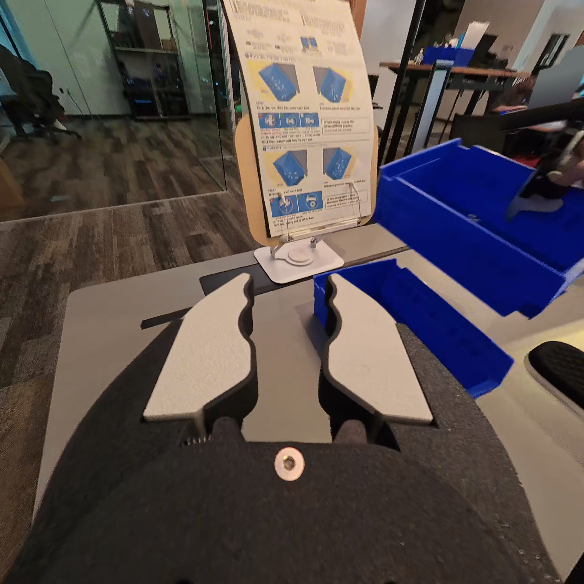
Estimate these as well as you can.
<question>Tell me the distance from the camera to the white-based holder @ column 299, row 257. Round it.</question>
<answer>69 cm</answer>
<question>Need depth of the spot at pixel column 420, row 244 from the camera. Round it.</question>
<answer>41 cm</answer>
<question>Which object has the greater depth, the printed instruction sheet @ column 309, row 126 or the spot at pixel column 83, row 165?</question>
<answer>the spot at pixel column 83, row 165</answer>
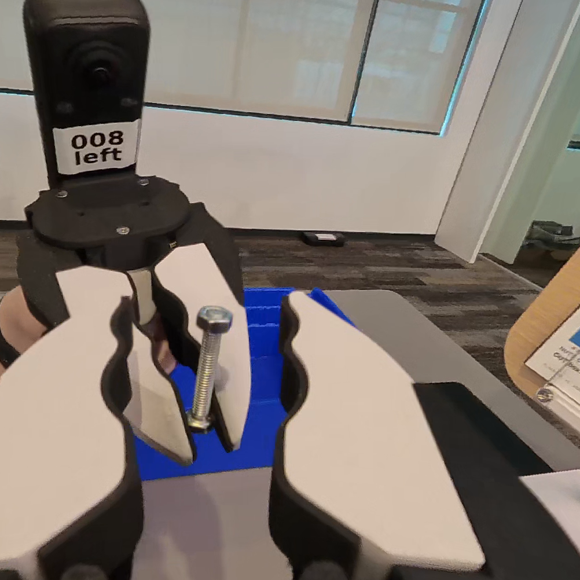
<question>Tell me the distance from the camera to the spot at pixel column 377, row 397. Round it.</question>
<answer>9 cm</answer>
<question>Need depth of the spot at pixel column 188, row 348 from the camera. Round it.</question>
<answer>17 cm</answer>
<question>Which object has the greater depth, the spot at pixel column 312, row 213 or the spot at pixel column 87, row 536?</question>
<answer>the spot at pixel column 312, row 213</answer>
